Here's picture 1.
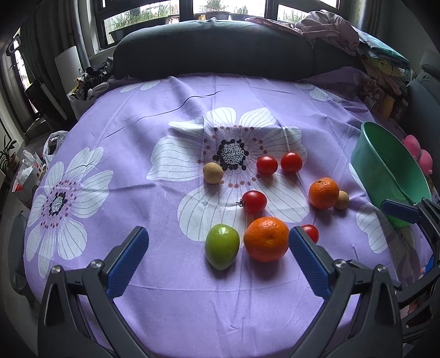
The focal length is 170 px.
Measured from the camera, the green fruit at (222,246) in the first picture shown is 14 centimeters away.
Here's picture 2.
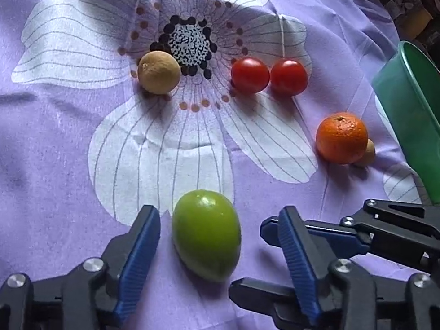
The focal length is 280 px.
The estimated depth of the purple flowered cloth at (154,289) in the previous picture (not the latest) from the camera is 12 centimeters.
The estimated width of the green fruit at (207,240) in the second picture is 3 centimeters.
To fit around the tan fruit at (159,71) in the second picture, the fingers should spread 3 centimeters.
